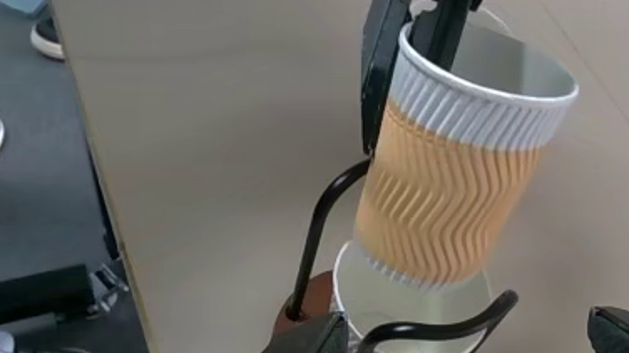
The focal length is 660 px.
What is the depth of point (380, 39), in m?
0.25
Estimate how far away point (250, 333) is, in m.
0.36
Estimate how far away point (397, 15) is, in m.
0.25
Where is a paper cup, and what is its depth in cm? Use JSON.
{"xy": [467, 127], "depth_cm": 21.2}
